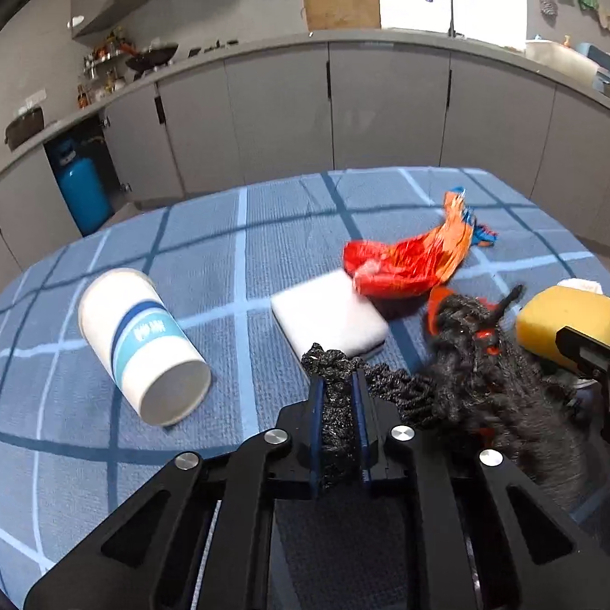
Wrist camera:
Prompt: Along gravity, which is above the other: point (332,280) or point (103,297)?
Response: Point (103,297)

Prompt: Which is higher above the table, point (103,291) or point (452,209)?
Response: Point (103,291)

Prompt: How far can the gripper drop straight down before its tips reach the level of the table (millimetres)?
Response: 34mm

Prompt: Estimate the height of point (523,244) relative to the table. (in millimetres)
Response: 0mm

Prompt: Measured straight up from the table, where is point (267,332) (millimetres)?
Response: 0mm

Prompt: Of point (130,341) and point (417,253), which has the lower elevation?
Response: Point (417,253)

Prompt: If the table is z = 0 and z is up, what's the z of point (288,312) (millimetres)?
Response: 26mm

